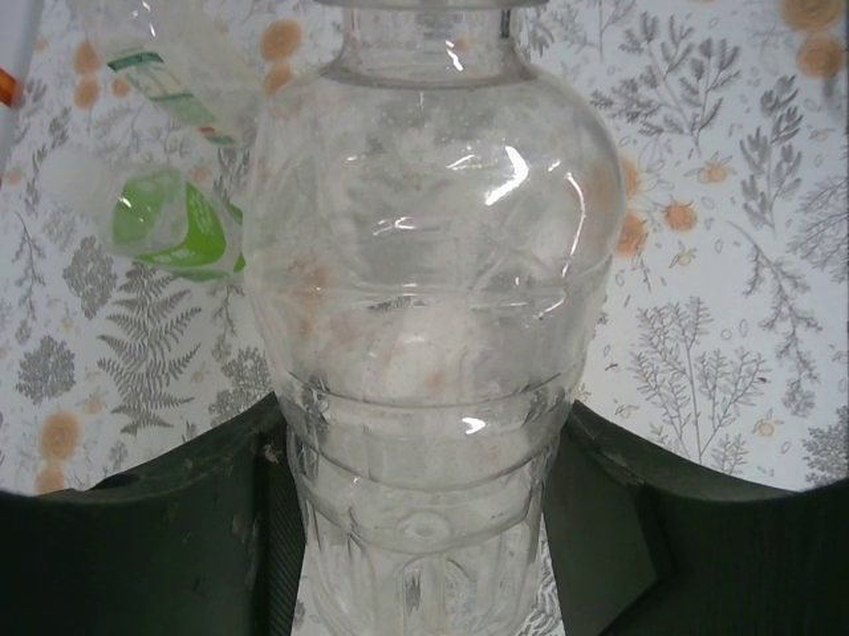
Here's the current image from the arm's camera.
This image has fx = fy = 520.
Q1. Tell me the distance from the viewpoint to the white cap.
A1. Approx. 10.9 inches.

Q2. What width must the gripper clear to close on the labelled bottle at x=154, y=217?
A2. Approx. 2.4 inches.

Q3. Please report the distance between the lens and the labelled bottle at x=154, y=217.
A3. Approx. 12.3 inches.

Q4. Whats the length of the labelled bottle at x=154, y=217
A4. Approx. 4.9 inches.

